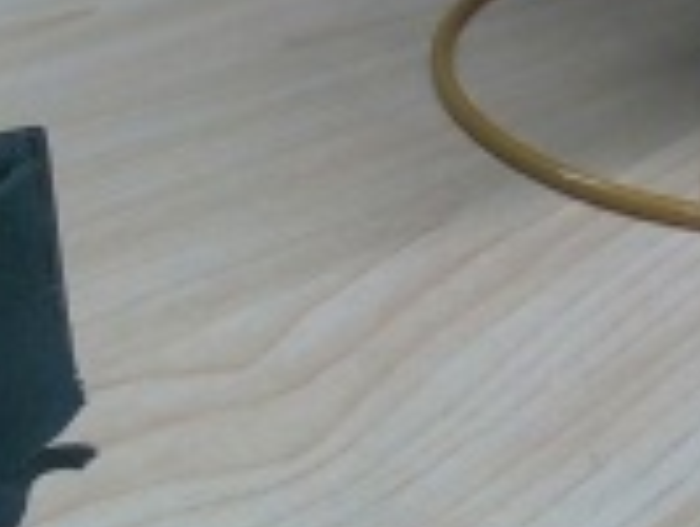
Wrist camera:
- the camera and the point at (x=123, y=81) more than 10 cm apart?
- Yes.
- How far off is the point at (x=428, y=81) from whoever took this picture (centimeters)? Reply in plain English.
- 30.1 cm or so.
- Tell me how much more distant the point at (x=365, y=81) is than the point at (x=92, y=234). Measure in centimeters. Reply in plain English.
- Something like 4.7 cm.
- Find the real distance, not the image one, between the point at (x=697, y=440) and the point at (x=92, y=234). Measure in centimeters. Reply in plain English.
- The distance is about 13.4 cm.
- How far from the camera would you say the point at (x=697, y=440) is (centimeters)? Reply in plain English.
- I'd say 19.6 cm.
- Along the viewing direction, how far away is the point at (x=397, y=339) (centimeters)? Reply in plain English.
- That's 22.2 cm.
- How far is the point at (x=434, y=403) from where the picture was taken (centimeters)? Reply in plain English.
- I'd say 20.8 cm.
- Can you measure the point at (x=365, y=81) to the point at (x=428, y=81) (centimeters)? Reply in plain English.
- Estimated: 1.7 cm.
